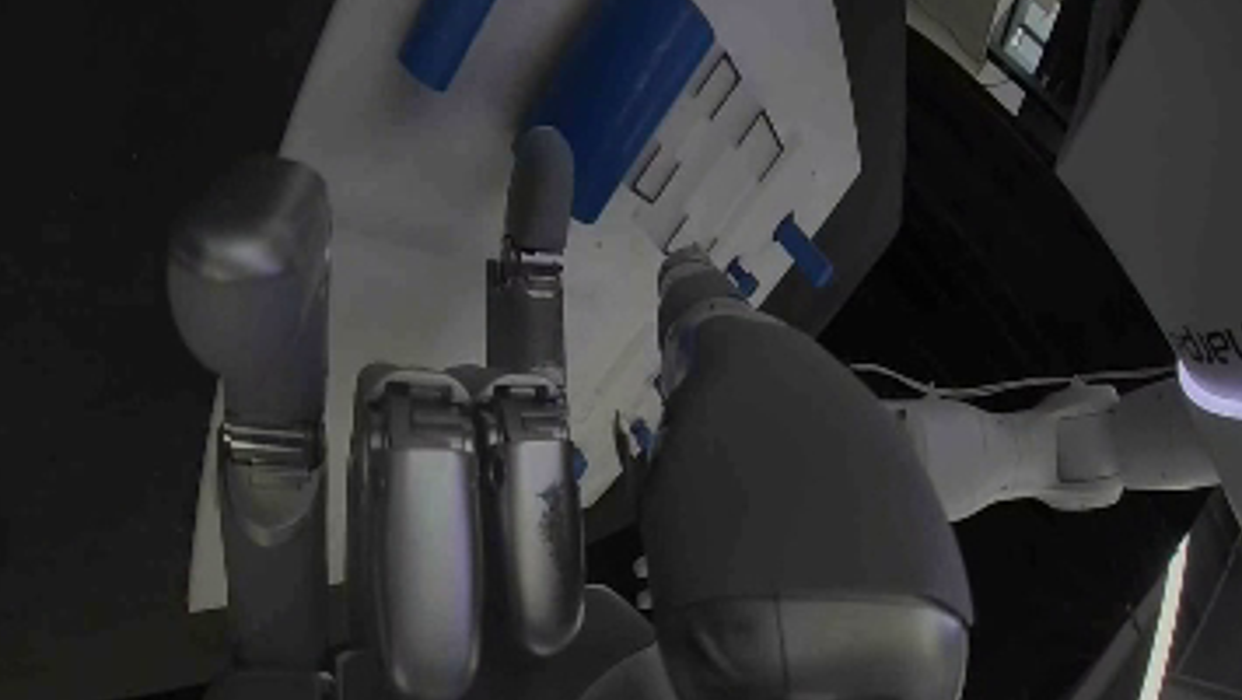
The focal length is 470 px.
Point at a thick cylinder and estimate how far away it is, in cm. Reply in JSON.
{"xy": [624, 78], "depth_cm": 11.6}
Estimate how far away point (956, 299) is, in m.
1.067
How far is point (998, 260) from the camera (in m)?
0.982
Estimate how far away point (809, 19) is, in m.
0.190
